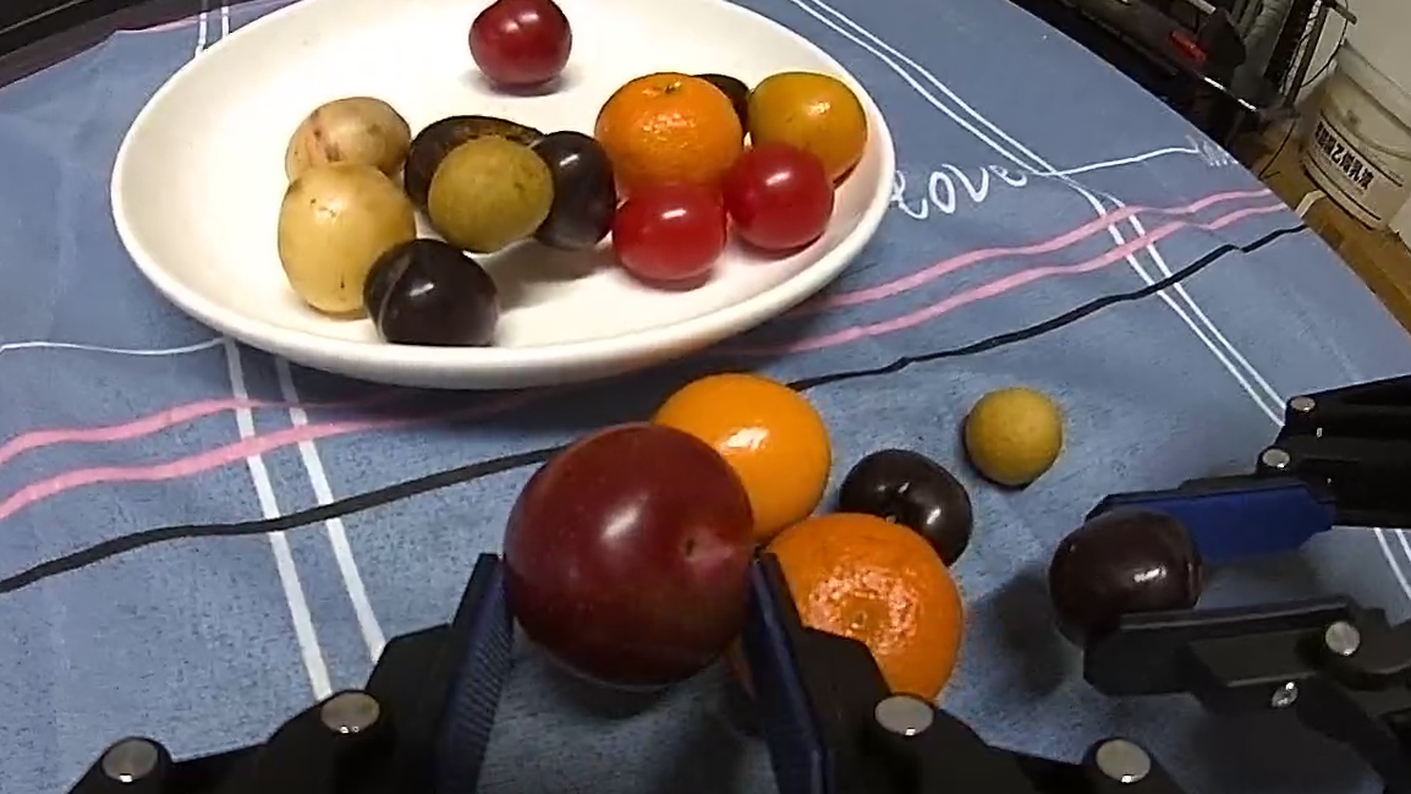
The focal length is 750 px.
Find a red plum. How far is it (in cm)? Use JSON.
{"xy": [630, 552], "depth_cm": 9.9}
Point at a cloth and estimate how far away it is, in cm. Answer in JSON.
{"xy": [12, 582], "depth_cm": 12.8}
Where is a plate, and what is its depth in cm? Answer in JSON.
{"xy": [196, 289], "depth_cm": 16.1}
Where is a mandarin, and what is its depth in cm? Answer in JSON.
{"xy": [868, 601], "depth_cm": 12.1}
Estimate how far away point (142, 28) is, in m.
0.33
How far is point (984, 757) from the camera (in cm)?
6.6
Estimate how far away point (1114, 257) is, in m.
0.25
